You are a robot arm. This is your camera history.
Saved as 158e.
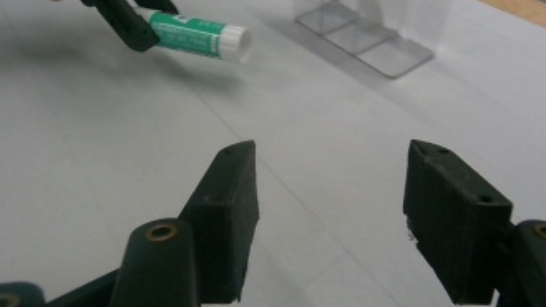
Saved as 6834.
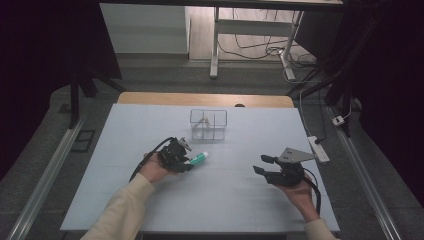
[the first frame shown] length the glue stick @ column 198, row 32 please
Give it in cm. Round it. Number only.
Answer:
7
